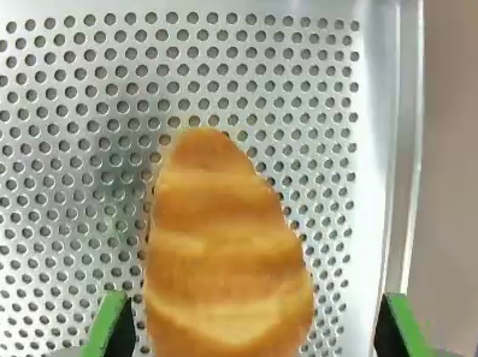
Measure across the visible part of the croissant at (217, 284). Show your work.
Physical size ≈ 6.5 cm
Edge pixels: (143, 284), (312, 284)
Size in pixels = 312 - 143 = 169 px
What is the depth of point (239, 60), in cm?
17.4
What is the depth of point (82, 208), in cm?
17.0
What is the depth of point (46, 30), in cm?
15.0
